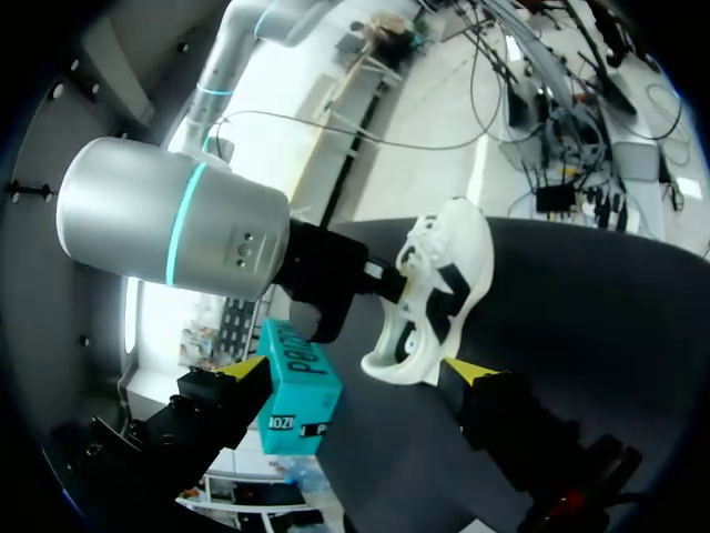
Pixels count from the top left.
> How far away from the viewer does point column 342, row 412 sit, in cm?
49.9
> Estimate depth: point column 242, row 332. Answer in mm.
2647
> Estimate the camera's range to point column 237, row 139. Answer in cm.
252.8
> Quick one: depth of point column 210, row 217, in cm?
11.9
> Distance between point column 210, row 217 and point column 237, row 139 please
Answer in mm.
3357
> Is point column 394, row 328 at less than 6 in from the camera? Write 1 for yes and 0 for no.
0
